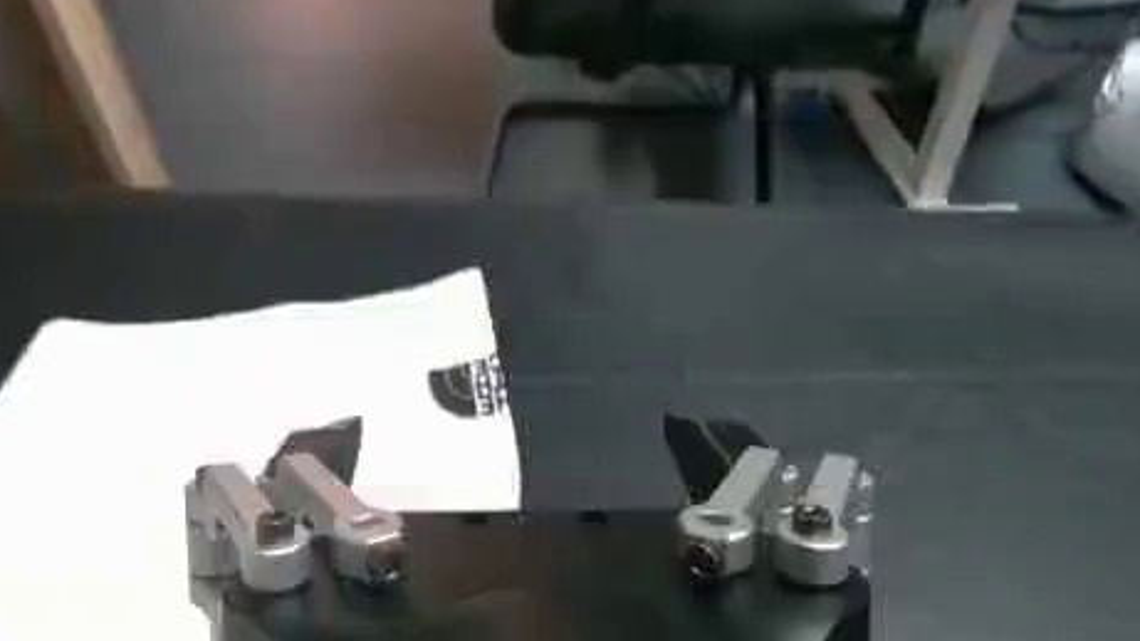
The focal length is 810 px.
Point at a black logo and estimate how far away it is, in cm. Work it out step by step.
Pixel: (468, 384)
Endpoints: (435, 400), (502, 382)
Size in pixels = √((502 - 435)² + (400 - 382)²) = 69 px
Physical size ≈ 2.5 cm
Distance = focal length × physical size / size in pixels = 810 × 2.5 / 69 = 29.3 cm
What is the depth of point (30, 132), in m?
1.022
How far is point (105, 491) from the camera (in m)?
0.268
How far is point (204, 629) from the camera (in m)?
0.229
